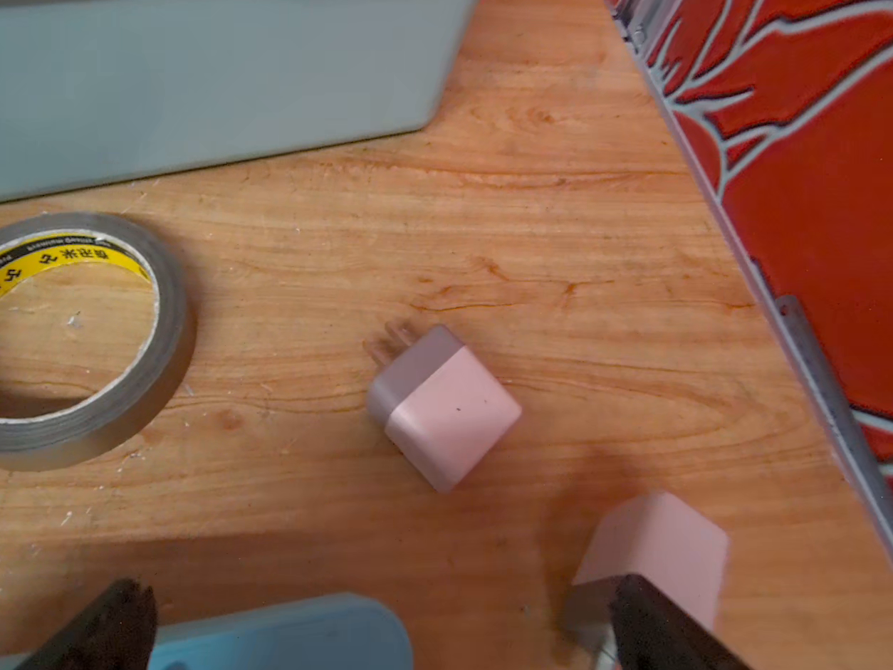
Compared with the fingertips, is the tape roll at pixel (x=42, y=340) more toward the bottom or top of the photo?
Top
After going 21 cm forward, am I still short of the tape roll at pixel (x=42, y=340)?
No
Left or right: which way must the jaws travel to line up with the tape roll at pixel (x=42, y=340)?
Left
